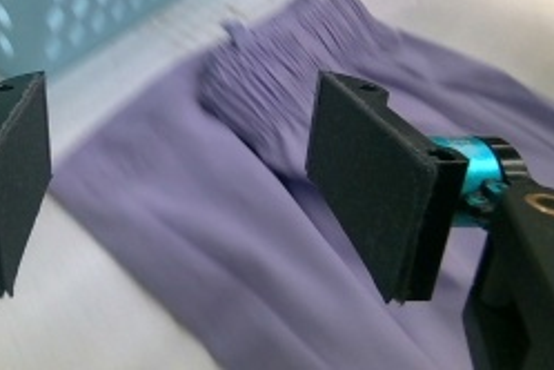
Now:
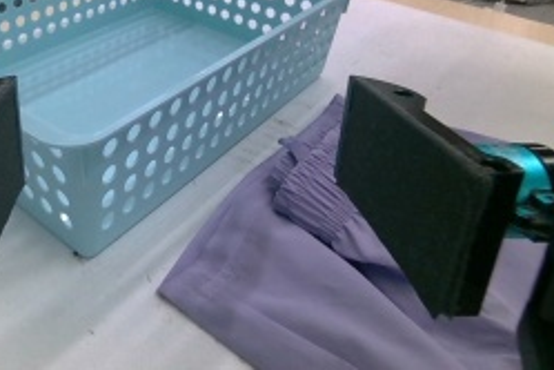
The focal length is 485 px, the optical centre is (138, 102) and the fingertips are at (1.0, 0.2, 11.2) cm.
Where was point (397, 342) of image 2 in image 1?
[307, 267]
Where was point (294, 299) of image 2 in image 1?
[200, 208]
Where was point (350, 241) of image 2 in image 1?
[279, 148]
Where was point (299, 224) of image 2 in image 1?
[224, 120]
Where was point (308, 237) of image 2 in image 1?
[231, 137]
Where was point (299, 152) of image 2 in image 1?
[242, 40]
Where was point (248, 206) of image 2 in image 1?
[168, 93]
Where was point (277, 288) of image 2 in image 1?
[182, 192]
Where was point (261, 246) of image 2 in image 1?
[174, 142]
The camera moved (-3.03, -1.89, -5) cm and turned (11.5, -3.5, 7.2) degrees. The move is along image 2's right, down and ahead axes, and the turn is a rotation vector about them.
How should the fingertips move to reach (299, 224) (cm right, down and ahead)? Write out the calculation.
In image 1: (224, 120)
Lens distortion: small
Without the rotation = (224, 120) rotated by (-11.5, 3.5, -7.2) degrees = (266, 207)
Parallax in x = 266 - 299 = -33 px
Pixels from centre = 266 - 138 = 128 px
Depth = (focal length * move right - pixels from centre * move ahead) / parallax = (485 * (-3.03) - 128 * (-5)) / (-33) = (-1469.55 - (-640)) / (-33) = -829.55 / (-33) = 25.1 cm
Right of the camera = (x - centre x) * depth / focal length = (299 - 138) * 25.1 / 485 = 8.3 cm
Down from the camera = (y - centre y) * depth / focal length = (224 - 102) * 25.1 / 485 = 6.3 cm
Offset = (right, down, depth) - fingertips = (8.3, 6.3, 25.1) - (1.0, 0.2, 11.2) = (7.3, 6.1, 13.9) cm
Would the fingertips close on that exact spot? no
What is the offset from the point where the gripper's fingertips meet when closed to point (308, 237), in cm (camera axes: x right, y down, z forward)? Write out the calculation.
In image 1: (231, 137)
Lens distortion: small
Without the rotation = (231, 137) rotated by (-11.5, 3.5, -7.2) degrees = (276, 224)
Parallax in x = 276 - 308 = -32 px
Pixels from centre = 276 - 138 = 138 px
Depth = (focal length * move right - pixels from centre * move ahead) / parallax = (485 * (-3.03) - 138 * (-5)) / (-32) = (-1469.55 - (-690)) / (-32) = -779.55 / (-32) = 24.4 cm
Right of the camera = (x - centre x) * depth / focal length = (308 - 138) * 24.4 / 485 = 8.6 cm
Down from the camera = (y - centre y) * depth / focal length = (237 - 102) * 24.4 / 485 = 6.8 cm
Offset = (right, down, depth) - fingertips = (8.6, 6.8, 24.4) - (1.0, 0.2, 11.2) = (7.6, 6.6, 13.2) cm
Would the fingertips close on that exact spot? no
